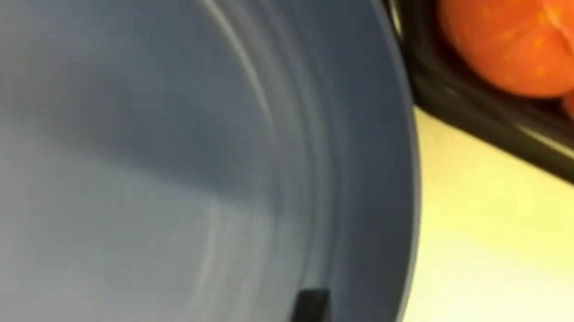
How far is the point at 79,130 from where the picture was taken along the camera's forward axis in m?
0.200

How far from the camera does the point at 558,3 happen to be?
0.530 ft

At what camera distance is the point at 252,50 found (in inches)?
7.97

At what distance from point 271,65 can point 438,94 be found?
0.159ft

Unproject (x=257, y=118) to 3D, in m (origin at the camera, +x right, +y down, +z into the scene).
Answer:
(-0.008, -0.012, 0.207)

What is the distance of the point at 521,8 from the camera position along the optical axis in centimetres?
16.2

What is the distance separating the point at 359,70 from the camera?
187mm

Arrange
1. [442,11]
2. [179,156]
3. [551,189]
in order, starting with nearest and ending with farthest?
1. [442,11]
2. [179,156]
3. [551,189]

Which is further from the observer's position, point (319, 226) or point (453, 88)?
point (319, 226)

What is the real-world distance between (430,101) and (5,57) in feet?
0.359

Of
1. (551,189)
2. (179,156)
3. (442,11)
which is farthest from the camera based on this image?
(551,189)

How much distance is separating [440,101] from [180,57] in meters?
0.071

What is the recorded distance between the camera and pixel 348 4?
179 millimetres

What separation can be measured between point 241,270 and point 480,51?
9.7cm

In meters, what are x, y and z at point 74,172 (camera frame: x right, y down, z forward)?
(-0.057, 0.004, 0.202)

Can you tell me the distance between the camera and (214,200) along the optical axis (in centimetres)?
21.1

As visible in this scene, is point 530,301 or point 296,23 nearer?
point 296,23

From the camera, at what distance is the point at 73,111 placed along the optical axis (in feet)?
0.653

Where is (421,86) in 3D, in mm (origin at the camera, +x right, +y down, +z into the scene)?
(35, -19, 183)

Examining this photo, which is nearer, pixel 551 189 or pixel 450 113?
pixel 450 113

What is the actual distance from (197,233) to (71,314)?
43 mm

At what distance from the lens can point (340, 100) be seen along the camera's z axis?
19.6 centimetres

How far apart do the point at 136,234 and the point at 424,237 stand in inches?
3.50
